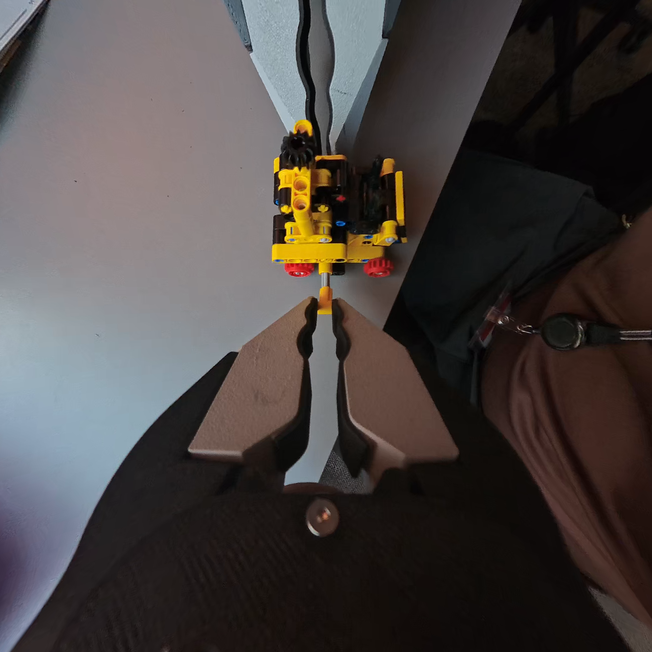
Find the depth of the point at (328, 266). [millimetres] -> about 149mm
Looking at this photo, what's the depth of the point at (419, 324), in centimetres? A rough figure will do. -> about 37cm
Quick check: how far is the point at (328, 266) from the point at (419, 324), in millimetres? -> about 251mm
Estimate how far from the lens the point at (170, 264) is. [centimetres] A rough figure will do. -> about 18cm
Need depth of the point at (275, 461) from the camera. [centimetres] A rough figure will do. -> about 7cm
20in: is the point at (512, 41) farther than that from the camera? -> yes
